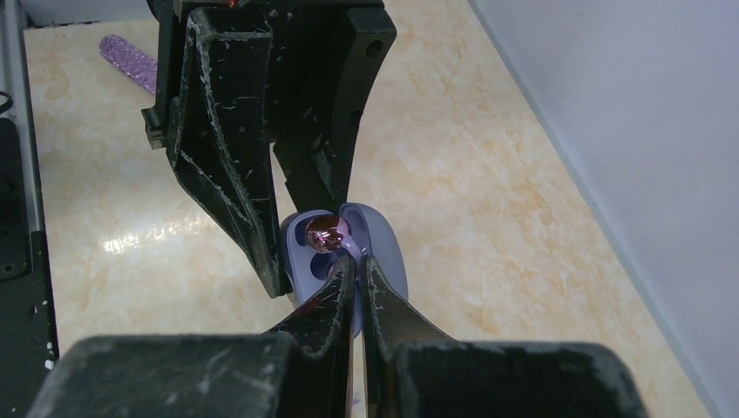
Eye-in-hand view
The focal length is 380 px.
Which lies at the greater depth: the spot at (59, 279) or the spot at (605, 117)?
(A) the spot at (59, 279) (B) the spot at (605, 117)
(B)
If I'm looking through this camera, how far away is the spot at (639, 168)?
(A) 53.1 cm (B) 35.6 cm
(A)
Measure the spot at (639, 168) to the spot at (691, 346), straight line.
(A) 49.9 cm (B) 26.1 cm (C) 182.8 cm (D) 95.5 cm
(B)
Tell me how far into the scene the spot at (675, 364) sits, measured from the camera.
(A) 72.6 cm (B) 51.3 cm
(B)
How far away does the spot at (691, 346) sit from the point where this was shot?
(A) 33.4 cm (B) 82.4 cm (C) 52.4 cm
(C)
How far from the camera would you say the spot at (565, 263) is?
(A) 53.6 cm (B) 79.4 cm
(A)
